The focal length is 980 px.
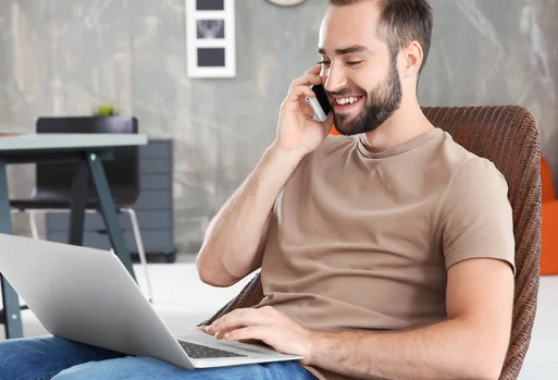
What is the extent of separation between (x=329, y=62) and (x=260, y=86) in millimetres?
4711

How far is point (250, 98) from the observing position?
637cm

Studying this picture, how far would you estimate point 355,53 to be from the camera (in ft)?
5.38

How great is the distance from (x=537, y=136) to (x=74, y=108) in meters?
4.94

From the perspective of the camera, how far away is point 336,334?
147 centimetres

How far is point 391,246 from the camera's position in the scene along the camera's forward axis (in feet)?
5.08

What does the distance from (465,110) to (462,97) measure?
14.9ft

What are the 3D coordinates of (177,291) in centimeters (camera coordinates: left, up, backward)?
(50, -50, -483)

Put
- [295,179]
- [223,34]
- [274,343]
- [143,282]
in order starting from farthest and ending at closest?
[223,34] → [143,282] → [295,179] → [274,343]

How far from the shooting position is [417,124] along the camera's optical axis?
1.71 m

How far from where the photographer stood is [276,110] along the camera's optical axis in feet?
21.0

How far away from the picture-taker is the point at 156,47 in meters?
6.34

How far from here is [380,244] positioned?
5.10 ft

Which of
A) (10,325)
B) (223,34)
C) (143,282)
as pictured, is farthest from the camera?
(223,34)

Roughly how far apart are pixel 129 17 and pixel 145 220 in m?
1.36

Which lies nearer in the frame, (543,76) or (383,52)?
(383,52)

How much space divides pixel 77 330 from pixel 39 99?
16.6 feet

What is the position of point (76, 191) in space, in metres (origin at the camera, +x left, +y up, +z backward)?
(0.86, 0.00, -4.17)

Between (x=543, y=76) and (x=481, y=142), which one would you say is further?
(x=543, y=76)

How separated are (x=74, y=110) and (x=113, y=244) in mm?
2427

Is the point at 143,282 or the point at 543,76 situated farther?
the point at 543,76

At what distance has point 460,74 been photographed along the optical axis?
20.9ft

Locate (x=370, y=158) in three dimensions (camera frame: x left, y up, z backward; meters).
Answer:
(-0.16, 0.05, -1.69)
